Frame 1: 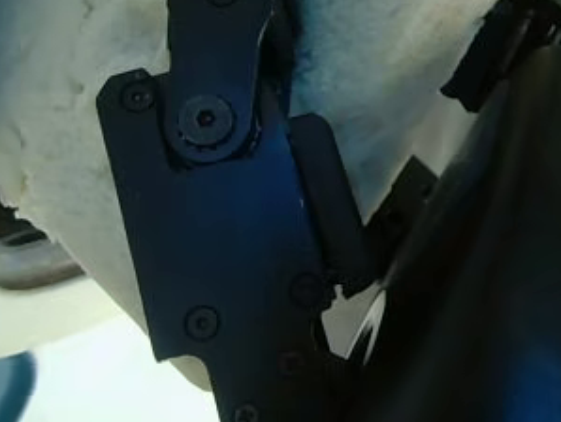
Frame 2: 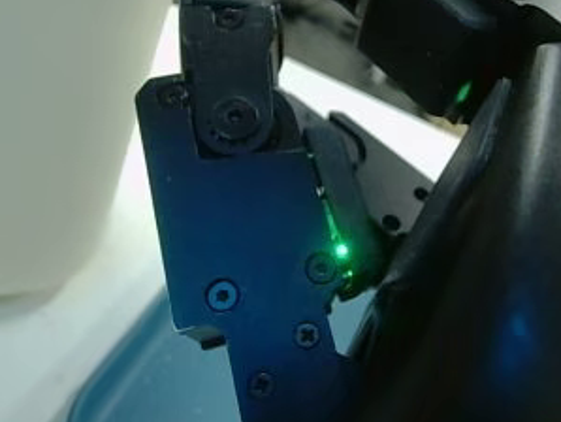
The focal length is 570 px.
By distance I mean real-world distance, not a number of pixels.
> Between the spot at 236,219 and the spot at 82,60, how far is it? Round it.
~0.13 metres
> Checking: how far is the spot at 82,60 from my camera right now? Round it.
Looks like 0.19 metres.
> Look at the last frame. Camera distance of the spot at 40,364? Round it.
Approximately 0.24 metres.
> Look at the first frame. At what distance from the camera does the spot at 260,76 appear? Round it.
About 0.08 metres.
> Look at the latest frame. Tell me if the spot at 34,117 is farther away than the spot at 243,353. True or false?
true
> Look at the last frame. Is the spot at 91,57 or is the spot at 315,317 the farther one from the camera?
The spot at 91,57 is deeper.
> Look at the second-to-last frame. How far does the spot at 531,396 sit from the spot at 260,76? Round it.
It comes to 0.05 metres.
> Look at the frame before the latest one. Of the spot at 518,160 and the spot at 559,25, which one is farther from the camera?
I think the spot at 559,25.
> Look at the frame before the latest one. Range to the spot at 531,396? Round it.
The camera is 0.05 metres from the spot at 531,396.
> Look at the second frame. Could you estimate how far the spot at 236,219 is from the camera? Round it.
Estimated at 0.08 metres.
